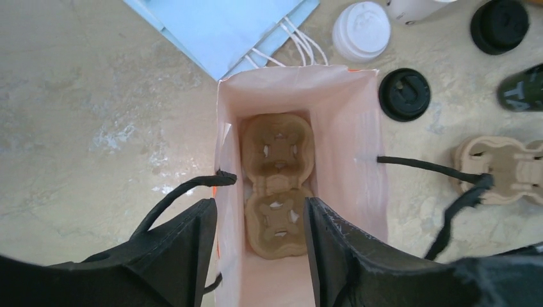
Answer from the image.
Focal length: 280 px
How much space is there between your fingertips and the black lid at (x=404, y=89)? Roughly is fine. Tell me briefly.
Roughly 394 millimeters.

